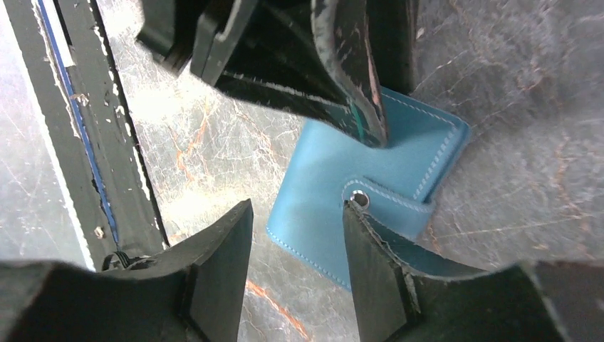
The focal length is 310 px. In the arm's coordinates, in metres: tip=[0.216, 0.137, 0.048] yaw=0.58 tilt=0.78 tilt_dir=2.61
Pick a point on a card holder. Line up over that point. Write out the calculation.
Card holder: at (340, 170)
Going straight down, the gripper lands at: (311, 196)
Offset right in the picture ≈ 0.016 m
Offset up in the picture ≈ 0.016 m
Picture right, in the arm's axes = (cos(yaw), sin(yaw)) = (cos(0.58), sin(0.58)) = (0.836, 0.548)
Picture up, in the arm's axes = (-sin(yaw), cos(yaw)) = (-0.548, 0.836)
Move = offset right × picture right + offset up × picture up = 0.016 × (0.836, 0.548) + 0.016 × (-0.548, 0.836) = (0.005, 0.022) m
Target = tip + move = (0.216, 0.137) + (0.005, 0.022) = (0.221, 0.159) m
Distance to move = √(0.005² + 0.022²) = 0.023 m
Lined up before the move (within 0.02 m)? 0.023 ≥ 0.02, so no
